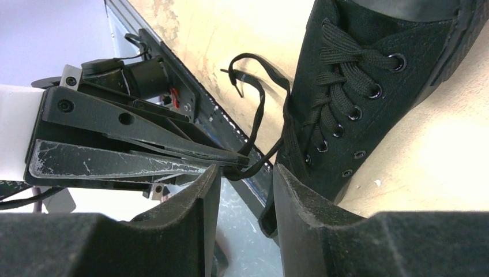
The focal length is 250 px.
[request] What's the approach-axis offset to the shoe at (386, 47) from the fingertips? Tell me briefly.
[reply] Approximately 2.8 centimeters.
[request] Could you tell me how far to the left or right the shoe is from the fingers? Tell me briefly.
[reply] My estimate is 6.7 centimeters to the right.
